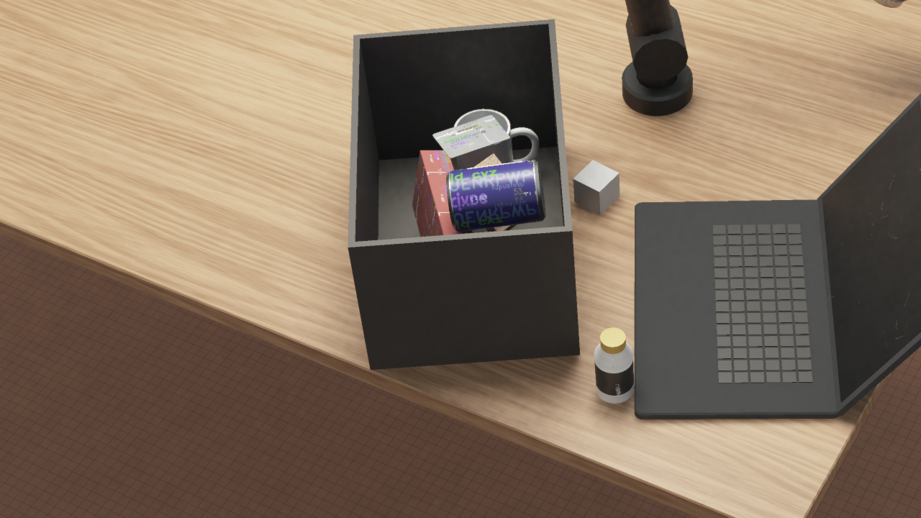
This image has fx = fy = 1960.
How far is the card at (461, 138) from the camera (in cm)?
262.4
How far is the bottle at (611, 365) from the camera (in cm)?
233.1
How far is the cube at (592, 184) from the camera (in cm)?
265.4
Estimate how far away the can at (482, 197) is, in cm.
231.1
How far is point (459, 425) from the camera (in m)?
3.523
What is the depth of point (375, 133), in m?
2.640
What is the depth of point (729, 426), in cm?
231.5
